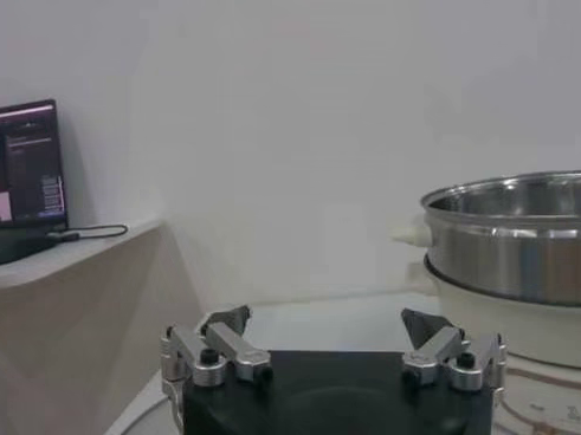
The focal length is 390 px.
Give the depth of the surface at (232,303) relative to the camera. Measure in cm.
82.3 centimeters.

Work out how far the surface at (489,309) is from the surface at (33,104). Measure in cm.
88.6 centimeters.

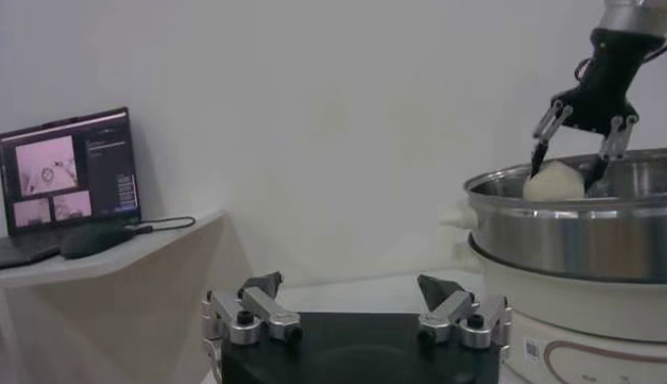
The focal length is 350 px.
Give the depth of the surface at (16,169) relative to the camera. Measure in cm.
84.4 centimeters.

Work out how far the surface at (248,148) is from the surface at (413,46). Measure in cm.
41.3 centimeters.

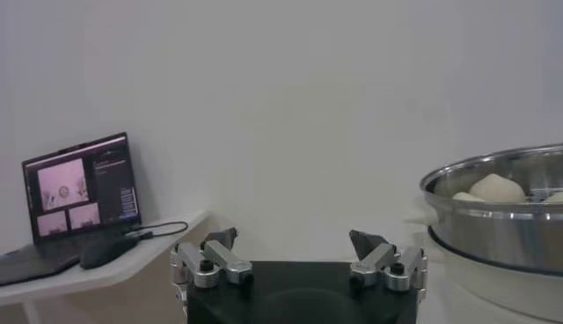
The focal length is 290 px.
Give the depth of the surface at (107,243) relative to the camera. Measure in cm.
54.4 centimeters.

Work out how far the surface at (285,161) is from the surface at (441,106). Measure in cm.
39.1 centimeters.

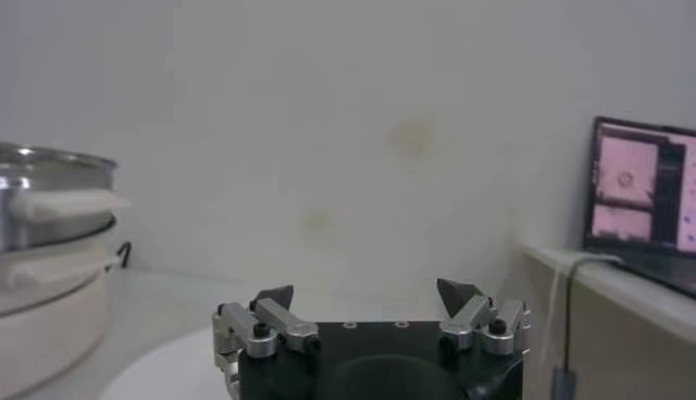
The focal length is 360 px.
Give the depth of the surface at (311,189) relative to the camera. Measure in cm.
67.8 centimeters.

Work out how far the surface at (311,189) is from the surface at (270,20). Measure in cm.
32.1 centimeters.

